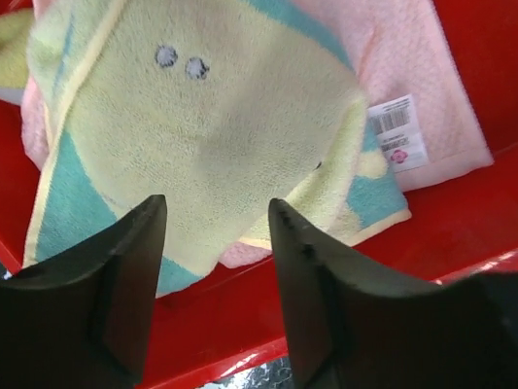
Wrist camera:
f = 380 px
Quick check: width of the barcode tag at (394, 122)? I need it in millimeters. 23mm
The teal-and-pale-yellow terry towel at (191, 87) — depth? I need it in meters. 0.172m
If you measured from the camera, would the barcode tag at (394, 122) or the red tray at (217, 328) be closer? the barcode tag
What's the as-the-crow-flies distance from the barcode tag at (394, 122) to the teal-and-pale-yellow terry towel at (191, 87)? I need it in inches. 4.7in
